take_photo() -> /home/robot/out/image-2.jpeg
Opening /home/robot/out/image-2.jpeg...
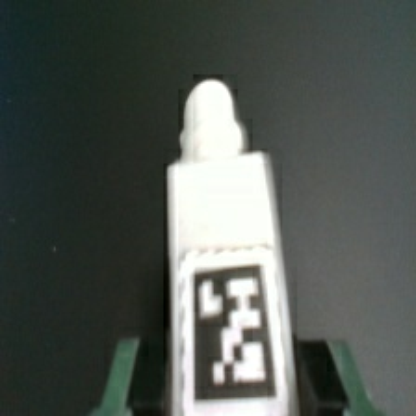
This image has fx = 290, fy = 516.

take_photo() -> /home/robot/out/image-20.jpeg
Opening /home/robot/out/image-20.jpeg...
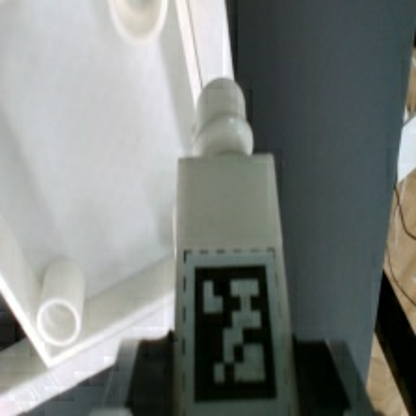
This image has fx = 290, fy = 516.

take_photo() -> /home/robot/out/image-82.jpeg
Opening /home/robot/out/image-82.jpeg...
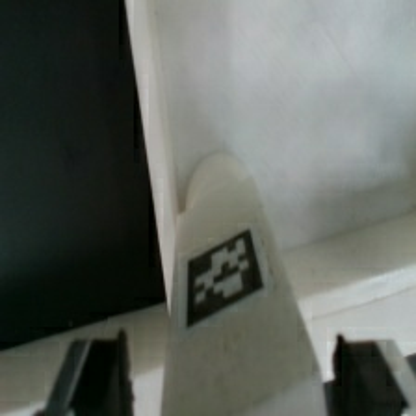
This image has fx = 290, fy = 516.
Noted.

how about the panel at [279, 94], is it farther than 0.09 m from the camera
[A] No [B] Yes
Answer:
B
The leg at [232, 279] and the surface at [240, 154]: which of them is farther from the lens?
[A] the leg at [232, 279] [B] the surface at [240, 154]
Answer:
B
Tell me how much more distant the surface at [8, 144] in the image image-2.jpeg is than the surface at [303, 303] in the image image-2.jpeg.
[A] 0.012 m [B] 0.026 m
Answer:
B
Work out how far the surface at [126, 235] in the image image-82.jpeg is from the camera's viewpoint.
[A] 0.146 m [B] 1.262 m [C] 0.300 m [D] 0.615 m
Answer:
A
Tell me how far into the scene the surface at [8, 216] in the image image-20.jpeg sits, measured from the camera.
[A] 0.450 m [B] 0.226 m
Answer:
B
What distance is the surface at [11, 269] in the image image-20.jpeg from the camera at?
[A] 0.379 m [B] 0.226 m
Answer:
B
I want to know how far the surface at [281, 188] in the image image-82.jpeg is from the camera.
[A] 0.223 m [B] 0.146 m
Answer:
B
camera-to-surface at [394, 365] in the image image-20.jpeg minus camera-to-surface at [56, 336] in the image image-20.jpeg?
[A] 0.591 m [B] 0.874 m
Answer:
A
